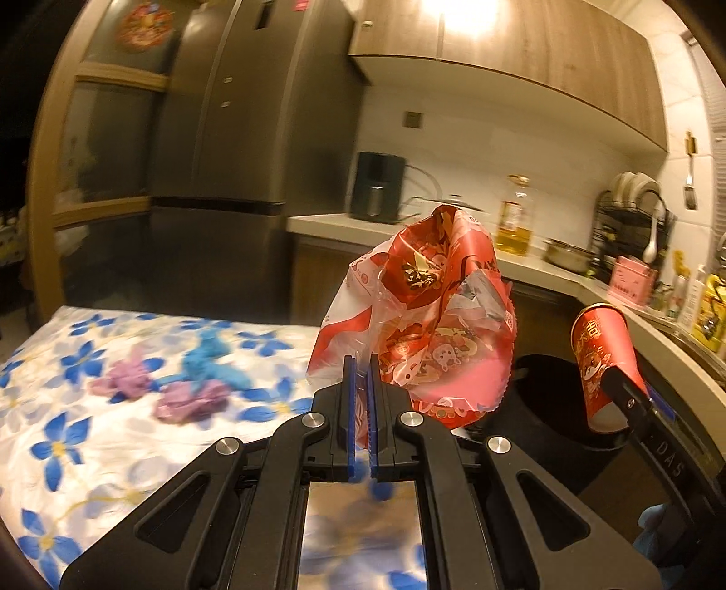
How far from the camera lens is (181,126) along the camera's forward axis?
0.782 m

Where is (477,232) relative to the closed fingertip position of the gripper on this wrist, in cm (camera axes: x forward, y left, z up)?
(1.2, -6.4, 7.0)

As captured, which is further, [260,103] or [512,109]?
[512,109]

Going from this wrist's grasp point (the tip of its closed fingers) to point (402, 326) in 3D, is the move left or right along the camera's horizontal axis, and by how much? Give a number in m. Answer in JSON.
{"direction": "right", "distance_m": 0.020}

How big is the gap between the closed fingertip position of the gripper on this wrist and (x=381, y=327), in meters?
0.022

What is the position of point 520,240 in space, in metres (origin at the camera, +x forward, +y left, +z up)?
(1.022, -0.667, 0.235)

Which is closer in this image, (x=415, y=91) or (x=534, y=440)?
(x=534, y=440)

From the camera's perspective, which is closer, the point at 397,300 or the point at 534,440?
the point at 397,300

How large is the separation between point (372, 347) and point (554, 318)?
89.7 cm

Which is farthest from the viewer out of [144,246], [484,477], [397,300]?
[144,246]

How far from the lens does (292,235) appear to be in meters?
0.934

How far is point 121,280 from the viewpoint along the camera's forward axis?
3.208 feet

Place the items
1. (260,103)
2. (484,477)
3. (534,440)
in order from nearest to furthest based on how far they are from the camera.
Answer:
(484,477)
(534,440)
(260,103)

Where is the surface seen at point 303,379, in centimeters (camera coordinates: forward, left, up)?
(37.3, 8.1, -11.4)

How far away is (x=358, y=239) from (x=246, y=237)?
0.362m

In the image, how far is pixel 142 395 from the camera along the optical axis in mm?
252

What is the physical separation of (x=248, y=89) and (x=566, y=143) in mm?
1454

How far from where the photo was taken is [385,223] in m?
1.142

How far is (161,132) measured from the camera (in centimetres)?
82.0

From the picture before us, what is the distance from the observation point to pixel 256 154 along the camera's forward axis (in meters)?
0.742

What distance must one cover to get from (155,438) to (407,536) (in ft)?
0.871

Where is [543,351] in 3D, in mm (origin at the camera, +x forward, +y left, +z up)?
(804, -627, -188)

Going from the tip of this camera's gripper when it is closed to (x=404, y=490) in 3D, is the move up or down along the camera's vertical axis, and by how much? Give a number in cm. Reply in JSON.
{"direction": "down", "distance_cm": 15.5}

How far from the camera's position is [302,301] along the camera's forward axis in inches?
39.45

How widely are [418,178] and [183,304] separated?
1218 millimetres

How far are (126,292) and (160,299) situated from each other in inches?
8.84

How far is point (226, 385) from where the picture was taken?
0.909 ft
